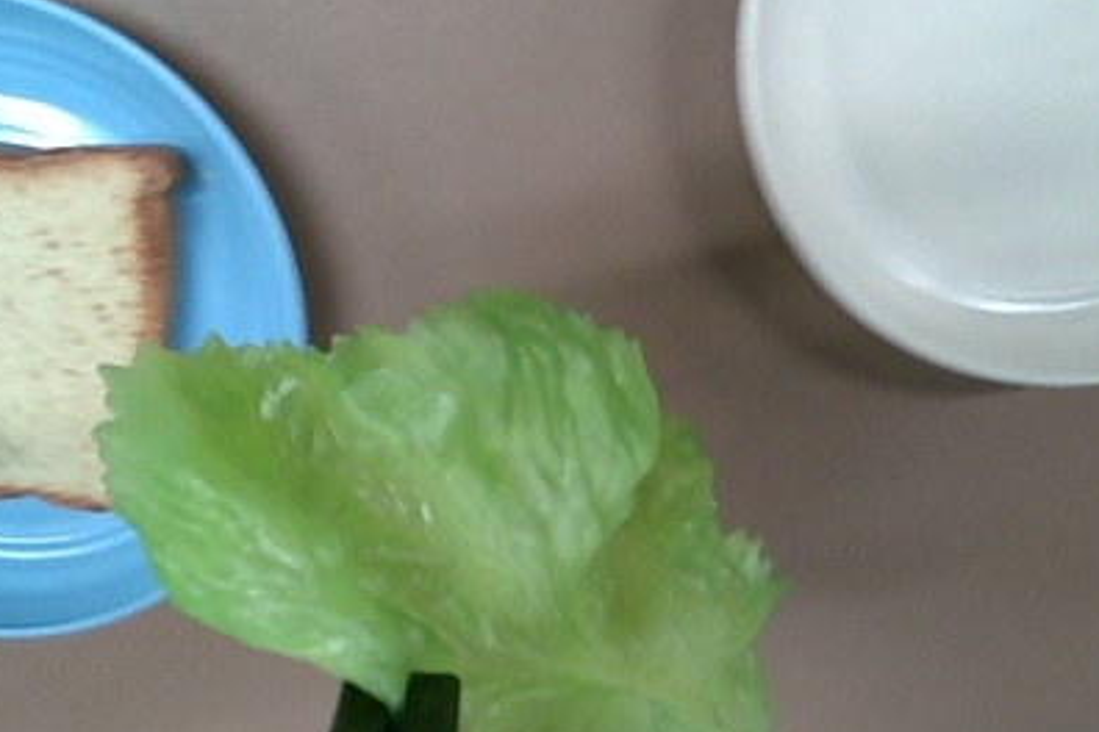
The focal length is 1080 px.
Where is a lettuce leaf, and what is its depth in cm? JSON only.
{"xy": [464, 492], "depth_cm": 15.2}
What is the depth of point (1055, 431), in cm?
34.3
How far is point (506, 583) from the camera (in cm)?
15.0
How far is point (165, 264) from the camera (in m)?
0.313
